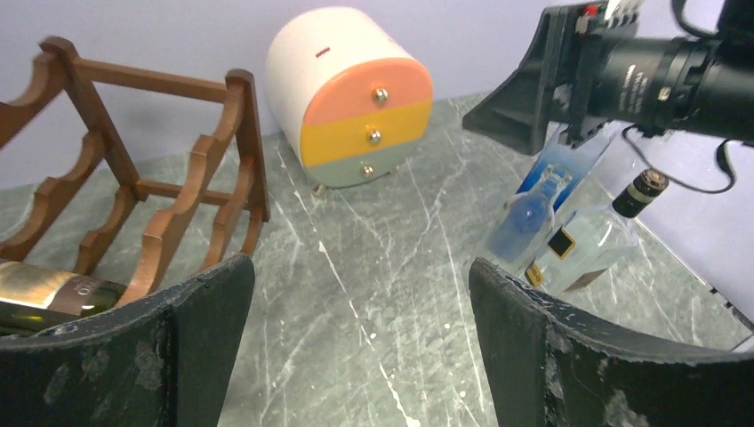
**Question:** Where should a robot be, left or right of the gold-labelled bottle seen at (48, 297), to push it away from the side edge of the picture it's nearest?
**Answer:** Left

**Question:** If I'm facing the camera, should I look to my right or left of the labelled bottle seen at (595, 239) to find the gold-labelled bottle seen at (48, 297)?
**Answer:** Right

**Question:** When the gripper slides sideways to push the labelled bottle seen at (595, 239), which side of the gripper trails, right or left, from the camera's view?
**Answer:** Left

